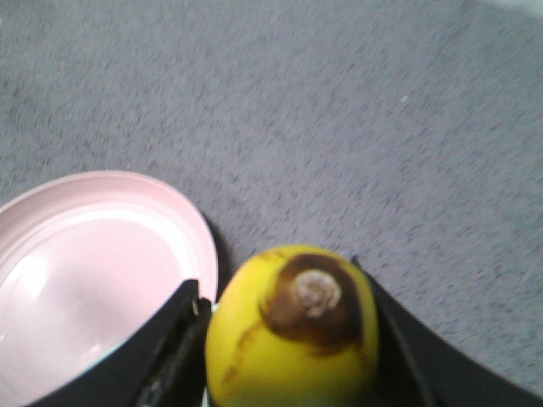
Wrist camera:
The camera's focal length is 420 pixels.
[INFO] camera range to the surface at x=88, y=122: 40.9 cm.
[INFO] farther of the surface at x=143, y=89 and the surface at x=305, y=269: The surface at x=143, y=89.
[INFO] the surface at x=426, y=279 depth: 29.4 cm.
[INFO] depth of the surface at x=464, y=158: 35.4 cm.
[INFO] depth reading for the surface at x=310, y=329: 7.4 cm.
